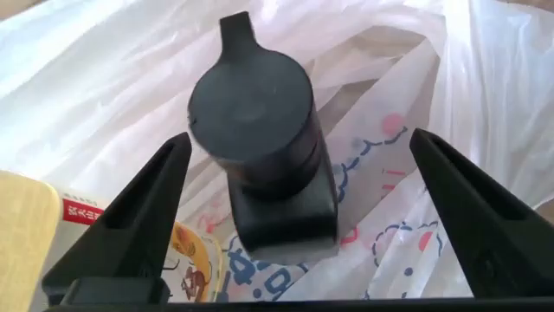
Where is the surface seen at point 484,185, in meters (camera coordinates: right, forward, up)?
(0.061, 0.083, -0.009)

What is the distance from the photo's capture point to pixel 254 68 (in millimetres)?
73

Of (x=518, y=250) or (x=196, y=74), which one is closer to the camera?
(x=518, y=250)

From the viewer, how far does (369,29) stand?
19.2 centimetres

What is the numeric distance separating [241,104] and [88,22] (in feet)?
0.282

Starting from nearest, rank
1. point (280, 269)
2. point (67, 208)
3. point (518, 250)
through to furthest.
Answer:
point (518, 250) → point (67, 208) → point (280, 269)

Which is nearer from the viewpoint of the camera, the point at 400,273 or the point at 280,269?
the point at 400,273

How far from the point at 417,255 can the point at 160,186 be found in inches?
4.96

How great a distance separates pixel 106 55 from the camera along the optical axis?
118 mm

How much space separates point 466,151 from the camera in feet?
0.465

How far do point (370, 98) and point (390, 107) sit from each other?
0.052 feet

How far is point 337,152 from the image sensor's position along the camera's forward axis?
0.195 metres

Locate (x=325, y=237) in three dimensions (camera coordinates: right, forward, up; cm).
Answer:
(1.6, 9.5, -2.8)

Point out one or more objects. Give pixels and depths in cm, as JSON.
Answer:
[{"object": "white printed packet", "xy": [380, 173], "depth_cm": 18.4}]

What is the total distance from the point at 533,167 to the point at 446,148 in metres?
0.048

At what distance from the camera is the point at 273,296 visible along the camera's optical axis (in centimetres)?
16.9

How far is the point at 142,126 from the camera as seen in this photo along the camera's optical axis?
15.6cm

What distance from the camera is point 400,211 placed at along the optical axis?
0.168m
